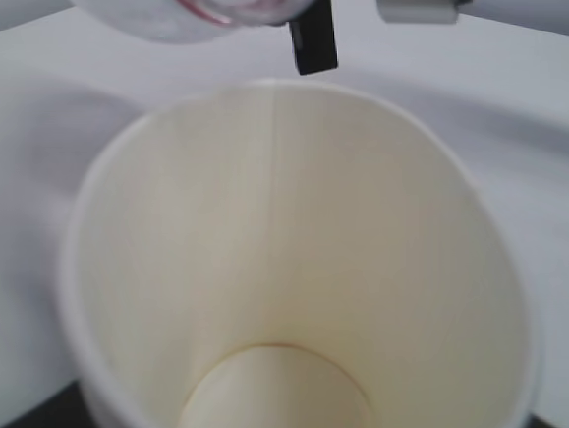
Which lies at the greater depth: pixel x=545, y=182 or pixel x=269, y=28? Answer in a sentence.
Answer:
Ranking pixel x=545, y=182 and pixel x=269, y=28 by depth, the farther comes out as pixel x=269, y=28.
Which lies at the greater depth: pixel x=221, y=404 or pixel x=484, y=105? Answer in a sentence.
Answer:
Ranking pixel x=221, y=404 and pixel x=484, y=105 by depth, the farther comes out as pixel x=484, y=105.
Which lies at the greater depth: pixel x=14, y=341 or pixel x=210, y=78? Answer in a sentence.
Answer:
Ranking pixel x=14, y=341 and pixel x=210, y=78 by depth, the farther comes out as pixel x=210, y=78.
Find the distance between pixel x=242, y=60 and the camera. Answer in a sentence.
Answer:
Looking through the camera, pixel x=242, y=60 is about 411 millimetres away.
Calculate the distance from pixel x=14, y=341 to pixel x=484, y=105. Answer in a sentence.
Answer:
As the crow flies, pixel x=14, y=341 to pixel x=484, y=105 is 357 millimetres.
